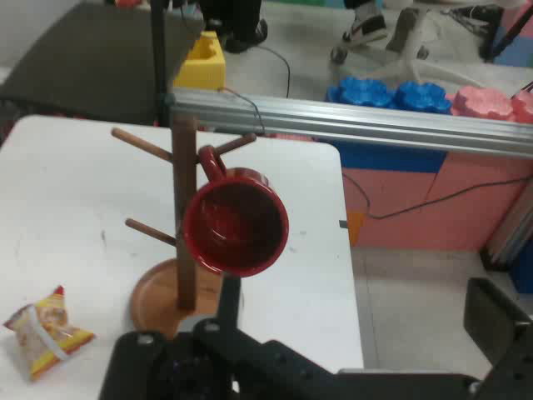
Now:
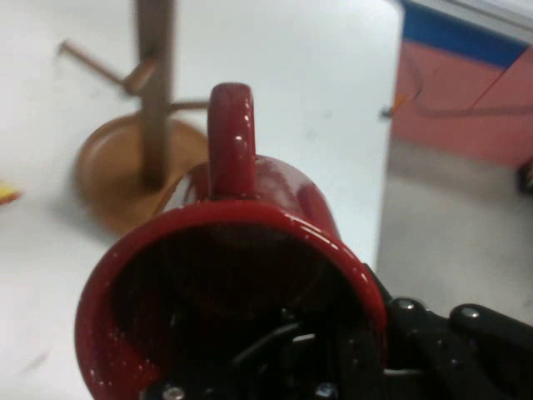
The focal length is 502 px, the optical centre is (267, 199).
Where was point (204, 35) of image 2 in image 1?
hidden
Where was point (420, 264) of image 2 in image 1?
[420, 351]
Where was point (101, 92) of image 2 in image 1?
[136, 252]
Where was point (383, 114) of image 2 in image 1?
[341, 226]
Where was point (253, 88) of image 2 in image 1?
hidden
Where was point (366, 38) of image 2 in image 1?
[317, 175]
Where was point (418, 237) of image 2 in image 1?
[411, 327]
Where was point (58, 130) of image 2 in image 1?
[111, 285]
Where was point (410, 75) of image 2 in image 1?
[364, 193]
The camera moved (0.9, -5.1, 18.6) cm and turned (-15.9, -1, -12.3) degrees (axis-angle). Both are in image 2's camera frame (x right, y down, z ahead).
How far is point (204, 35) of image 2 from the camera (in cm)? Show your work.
Same point in image 1: hidden, so can't triangulate
Depth ≈ 60.2 cm
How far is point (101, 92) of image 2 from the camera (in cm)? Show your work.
Same point in image 1: (136, 252)
Lens distortion: small
Without the rotation = (136, 252) rotated by (15.9, 1, 12.3) degrees = (150, 84)
Shift in x = 150 - 101 = 49 px
Pixels from centre = 150 - 267 = -117 px
Depth = (focal length × move right - pixels from centre × move ahead) / shift = (502 × 0.9 - (-117) × 18.6) / 49 = (451.8 - (-2176.2)) / 49 = 2628 / 49 = 53.6 cm
